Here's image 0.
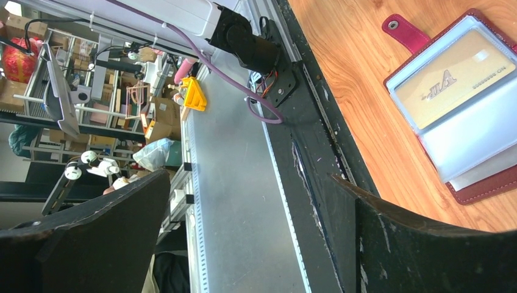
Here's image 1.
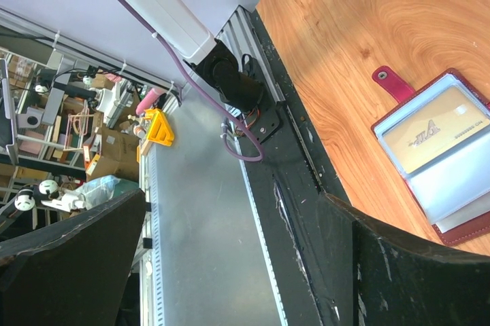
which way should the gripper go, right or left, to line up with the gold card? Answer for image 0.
Right
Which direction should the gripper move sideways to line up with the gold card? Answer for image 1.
Right
